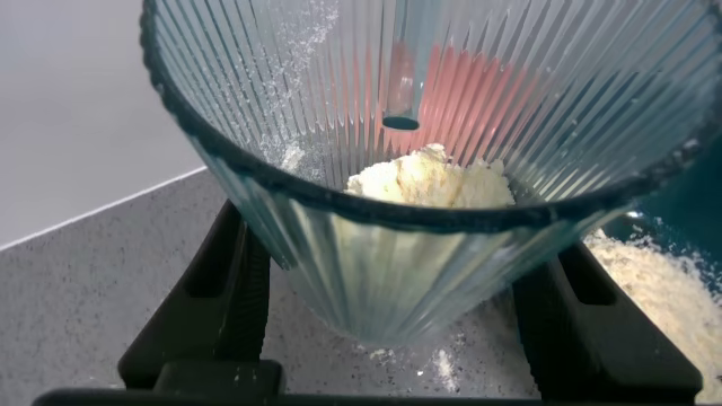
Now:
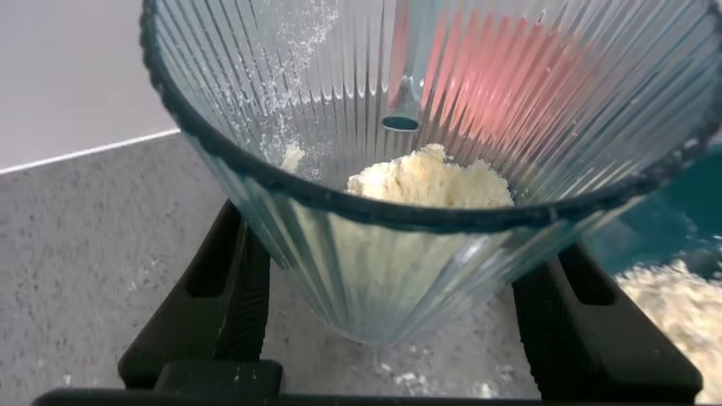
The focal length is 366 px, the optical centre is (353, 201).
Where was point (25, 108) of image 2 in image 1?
[55, 181]
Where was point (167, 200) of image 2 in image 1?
[175, 237]
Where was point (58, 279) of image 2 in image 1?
[96, 313]
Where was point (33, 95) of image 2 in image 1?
[60, 169]
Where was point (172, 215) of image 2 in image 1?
[180, 250]
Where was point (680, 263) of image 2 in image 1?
[598, 230]
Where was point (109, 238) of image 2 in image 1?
[132, 275]
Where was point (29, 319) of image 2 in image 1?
[78, 347]
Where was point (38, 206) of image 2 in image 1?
[73, 257]
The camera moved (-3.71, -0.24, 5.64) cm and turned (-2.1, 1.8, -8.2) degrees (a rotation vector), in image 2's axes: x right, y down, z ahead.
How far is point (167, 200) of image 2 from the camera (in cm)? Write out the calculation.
Same point in image 1: (175, 237)
Lens distortion: small
Corrected for the turn = (175, 237) rotated by (2.1, -1.8, 8.2) degrees = (158, 197)
Shift in x = 158 - 167 = -9 px, too small to triangulate
Depth ≈ 28.7 cm
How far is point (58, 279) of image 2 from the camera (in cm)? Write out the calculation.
Same point in image 1: (96, 313)
Lens distortion: small
Corrected for the turn = (96, 313) rotated by (2.1, -1.8, 8.2) degrees = (68, 262)
Shift in y = 262 - 279 = -17 px
Pixels from centre = 262 - 201 = 61 px
Depth = (focal length * move down - pixels from centre * move ahead) / shift = (366 * (-0.24) - 61 * 5.64) / (-17) = (-87.84 - 344.04) / (-17) = -431.88 / (-17) = 25.4 cm
